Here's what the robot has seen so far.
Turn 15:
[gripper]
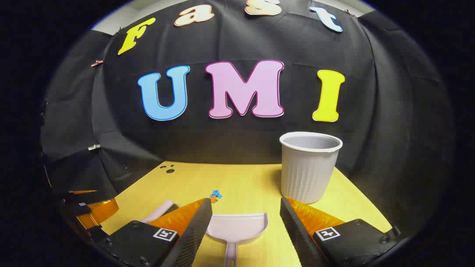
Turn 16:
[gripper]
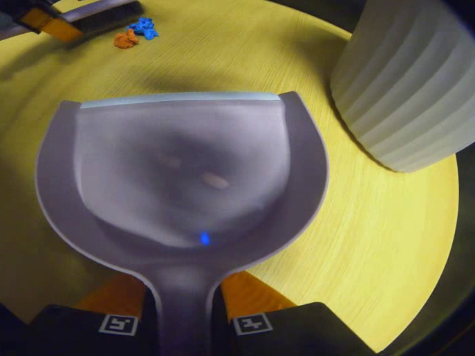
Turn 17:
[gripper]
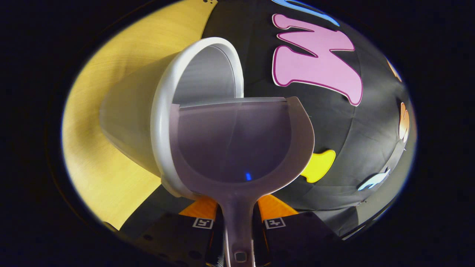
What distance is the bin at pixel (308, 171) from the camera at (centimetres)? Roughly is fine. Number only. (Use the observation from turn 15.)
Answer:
36
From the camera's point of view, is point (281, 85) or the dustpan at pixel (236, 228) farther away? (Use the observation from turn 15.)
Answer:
point (281, 85)
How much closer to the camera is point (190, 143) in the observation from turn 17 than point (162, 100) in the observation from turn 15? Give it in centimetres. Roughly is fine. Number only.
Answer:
49
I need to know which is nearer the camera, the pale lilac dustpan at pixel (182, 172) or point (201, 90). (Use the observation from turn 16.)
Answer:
pale lilac dustpan at pixel (182, 172)
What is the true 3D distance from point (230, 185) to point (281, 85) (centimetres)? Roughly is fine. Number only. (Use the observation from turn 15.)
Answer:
57
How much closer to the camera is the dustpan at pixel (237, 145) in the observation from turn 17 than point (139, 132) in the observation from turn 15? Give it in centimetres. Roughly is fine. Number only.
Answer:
57
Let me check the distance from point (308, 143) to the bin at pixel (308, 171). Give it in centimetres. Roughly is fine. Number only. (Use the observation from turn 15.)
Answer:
18
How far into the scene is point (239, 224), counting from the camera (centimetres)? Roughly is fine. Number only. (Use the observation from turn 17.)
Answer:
7
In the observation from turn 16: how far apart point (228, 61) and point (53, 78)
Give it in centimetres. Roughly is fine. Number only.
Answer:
24
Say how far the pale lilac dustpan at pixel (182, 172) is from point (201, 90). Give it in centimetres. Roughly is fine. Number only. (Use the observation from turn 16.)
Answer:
12
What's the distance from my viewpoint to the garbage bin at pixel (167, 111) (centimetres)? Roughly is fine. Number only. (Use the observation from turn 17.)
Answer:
6
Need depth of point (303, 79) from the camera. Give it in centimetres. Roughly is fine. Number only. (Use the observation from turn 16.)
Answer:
25
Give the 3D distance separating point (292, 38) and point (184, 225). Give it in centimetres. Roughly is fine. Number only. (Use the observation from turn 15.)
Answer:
80
